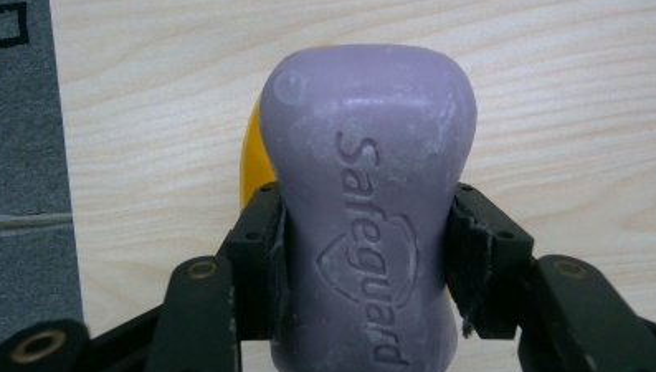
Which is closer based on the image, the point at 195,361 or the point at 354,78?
the point at 195,361

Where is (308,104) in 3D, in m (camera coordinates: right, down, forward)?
(-0.004, -0.015, 0.068)

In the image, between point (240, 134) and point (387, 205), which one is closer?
point (387, 205)

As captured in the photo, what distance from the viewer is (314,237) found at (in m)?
0.078

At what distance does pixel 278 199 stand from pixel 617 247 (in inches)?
7.73

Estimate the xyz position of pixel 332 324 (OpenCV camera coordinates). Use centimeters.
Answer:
(0.1, 3.1, 7.9)

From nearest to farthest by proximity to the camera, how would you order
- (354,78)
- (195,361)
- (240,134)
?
(195,361) → (354,78) → (240,134)

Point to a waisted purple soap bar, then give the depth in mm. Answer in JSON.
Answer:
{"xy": [367, 207], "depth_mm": 73}

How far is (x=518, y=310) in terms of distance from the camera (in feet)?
0.238

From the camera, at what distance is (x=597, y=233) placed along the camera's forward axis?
0.188 m

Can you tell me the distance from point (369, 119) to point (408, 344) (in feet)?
0.164

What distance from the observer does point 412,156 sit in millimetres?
69

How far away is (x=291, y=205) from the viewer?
80mm

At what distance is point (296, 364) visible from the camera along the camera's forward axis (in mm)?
85

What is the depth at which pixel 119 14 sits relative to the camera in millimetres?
191

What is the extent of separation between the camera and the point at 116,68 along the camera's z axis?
190 mm

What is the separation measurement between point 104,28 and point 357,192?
193 mm

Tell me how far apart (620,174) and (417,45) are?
13.0cm
